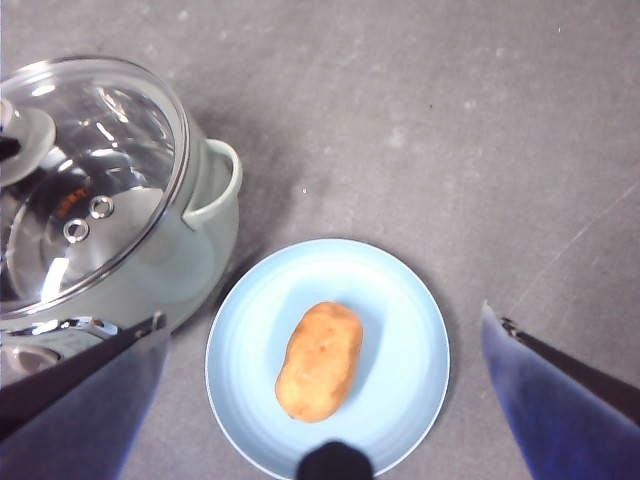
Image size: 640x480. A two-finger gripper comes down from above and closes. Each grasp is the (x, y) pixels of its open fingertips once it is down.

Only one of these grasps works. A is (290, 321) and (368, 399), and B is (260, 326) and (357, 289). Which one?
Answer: A

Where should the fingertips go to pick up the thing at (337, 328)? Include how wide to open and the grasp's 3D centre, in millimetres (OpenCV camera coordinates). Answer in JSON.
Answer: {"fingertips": [[280, 350], [370, 375]], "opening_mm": 77, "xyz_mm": [-3, 100, 363]}

